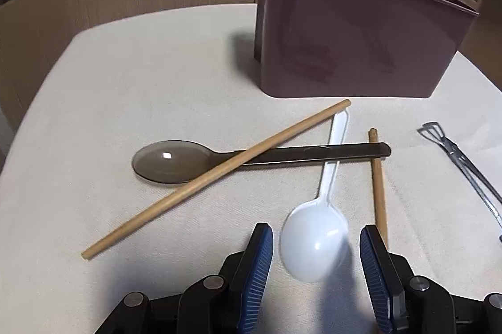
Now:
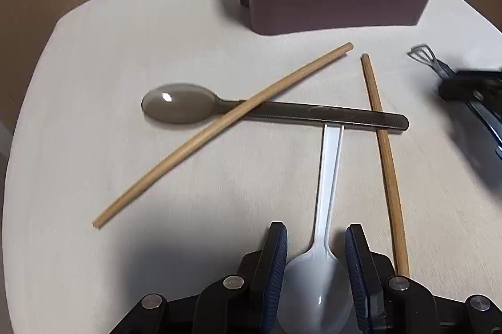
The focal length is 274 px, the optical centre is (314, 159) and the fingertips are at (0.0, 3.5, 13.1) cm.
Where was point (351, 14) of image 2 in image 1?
[363, 82]
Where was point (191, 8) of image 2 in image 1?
[203, 53]
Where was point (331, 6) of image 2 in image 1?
[344, 73]
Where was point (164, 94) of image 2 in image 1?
[156, 151]
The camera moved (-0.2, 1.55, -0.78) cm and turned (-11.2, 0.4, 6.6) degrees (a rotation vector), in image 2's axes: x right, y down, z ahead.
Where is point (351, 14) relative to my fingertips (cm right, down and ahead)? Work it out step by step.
Match in image 1: (363, 82)
Lens distortion: too large to triangulate
Depth: about 21.4 cm
Right of the camera: about 3.2 cm
Down from the camera: about -12.7 cm
Offset = (right, down, depth) - fingertips = (3.2, -12.7, 21.4) - (0.0, 3.5, 13.1) = (3.2, -16.2, 8.3) cm
Is that point where the fingertips would close? no
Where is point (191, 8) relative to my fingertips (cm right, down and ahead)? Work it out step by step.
Match in image 1: (203, 53)
Lens distortion: too large to triangulate
Depth: about 21.8 cm
Right of the camera: about -12.0 cm
Down from the camera: about -14.8 cm
Offset = (right, down, depth) - fingertips = (-12.0, -14.8, 21.8) - (0.0, 3.5, 13.1) = (-12.0, -18.3, 8.7) cm
Is that point where the fingertips would close? no
